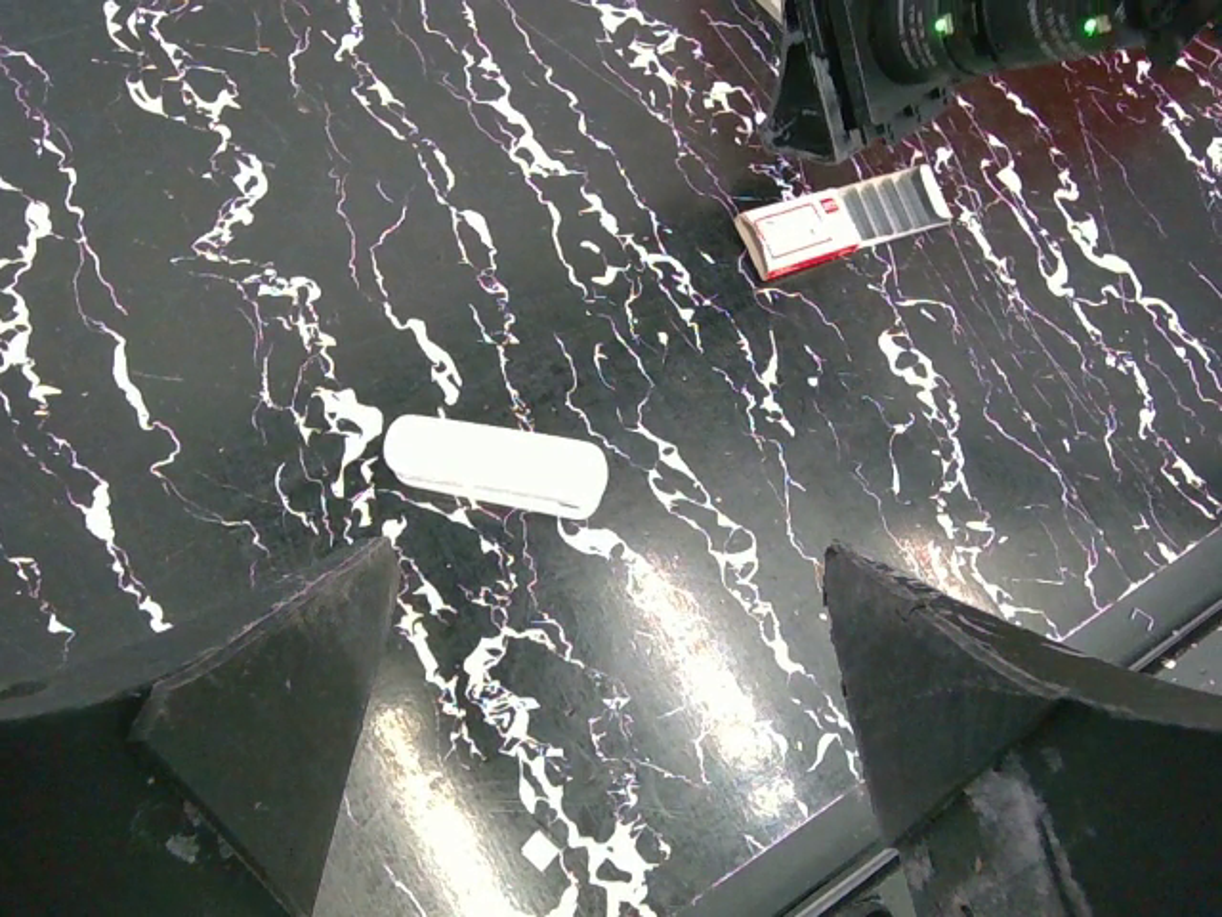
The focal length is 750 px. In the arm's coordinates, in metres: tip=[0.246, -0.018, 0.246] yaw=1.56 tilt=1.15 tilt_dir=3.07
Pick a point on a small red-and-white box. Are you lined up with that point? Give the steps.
Small red-and-white box: pixel (799, 230)
Where the gripper would land if lowered straight down: (541, 630)
Error right in the picture ≈ 0.141 m
Error up in the picture ≈ 0.232 m
Picture right, in the arm's axes = (cos(yaw), sin(yaw)) = (cos(1.56), sin(1.56)) = (0.011, 1.000)
Picture up, in the arm's axes = (-sin(yaw), cos(yaw)) = (-1.000, 0.011)
Move = error right × picture right + error up × picture up = 0.141 × (0.011, 1.000) + 0.232 × (-1.000, 0.011) = (-0.230, 0.144) m
Target = tip + move = (0.246, -0.018) + (-0.230, 0.144) = (0.016, 0.126) m
Length of the move = √((-0.230)² + 0.144²) = 0.271 m
Lined up (within 0.02 m)? 0.271 ≥ 0.02, so no
